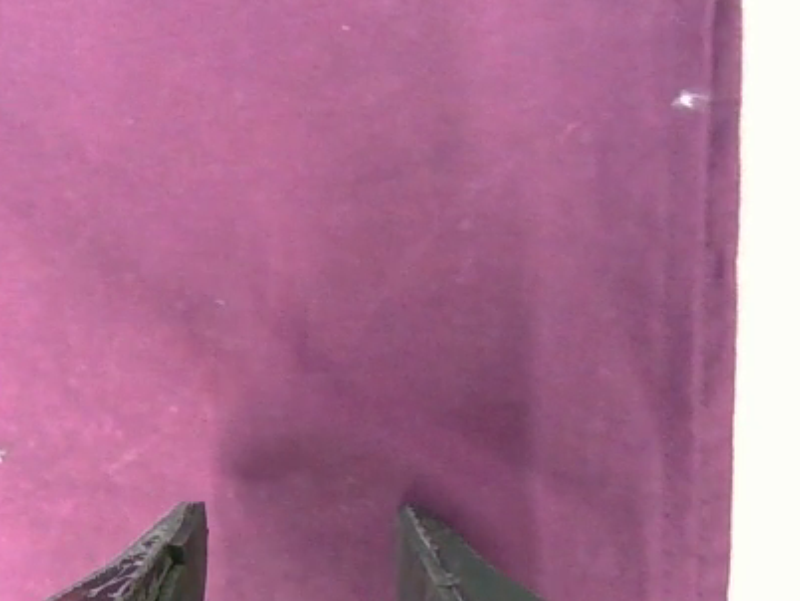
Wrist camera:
finger-to-cloth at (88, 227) gap - 0.072 meters
